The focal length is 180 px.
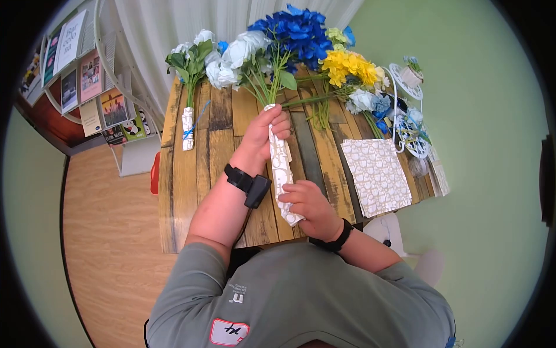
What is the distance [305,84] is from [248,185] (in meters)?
0.526

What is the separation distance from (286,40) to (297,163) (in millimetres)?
352

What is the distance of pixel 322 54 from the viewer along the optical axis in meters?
0.358

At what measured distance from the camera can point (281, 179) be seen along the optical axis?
1.215ft

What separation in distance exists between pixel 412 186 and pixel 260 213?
2.055ft

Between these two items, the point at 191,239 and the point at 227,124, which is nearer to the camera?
the point at 191,239

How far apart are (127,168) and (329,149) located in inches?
56.40

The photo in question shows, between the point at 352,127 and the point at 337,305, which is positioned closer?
the point at 337,305

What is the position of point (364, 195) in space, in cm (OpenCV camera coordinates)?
(28.5, 6.9, 54.1)

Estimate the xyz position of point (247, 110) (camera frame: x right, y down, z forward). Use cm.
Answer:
(-10.6, -22.0, 59.1)

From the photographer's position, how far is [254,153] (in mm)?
377

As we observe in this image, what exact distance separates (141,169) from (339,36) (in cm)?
152.3

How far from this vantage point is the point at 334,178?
54.3 centimetres

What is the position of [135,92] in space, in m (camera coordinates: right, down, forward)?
(-0.773, -0.452, 0.677)

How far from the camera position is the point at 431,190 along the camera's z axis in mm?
624

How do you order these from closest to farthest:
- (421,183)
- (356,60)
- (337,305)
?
(337,305) < (356,60) < (421,183)

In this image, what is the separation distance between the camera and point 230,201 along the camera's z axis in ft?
1.208

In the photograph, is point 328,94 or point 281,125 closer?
point 281,125

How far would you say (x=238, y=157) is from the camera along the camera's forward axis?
1.234 ft

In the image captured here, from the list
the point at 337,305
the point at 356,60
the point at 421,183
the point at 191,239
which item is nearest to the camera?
the point at 337,305

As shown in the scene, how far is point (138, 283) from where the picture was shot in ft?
2.839

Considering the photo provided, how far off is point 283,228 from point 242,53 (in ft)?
1.496

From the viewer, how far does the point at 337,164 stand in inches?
22.42
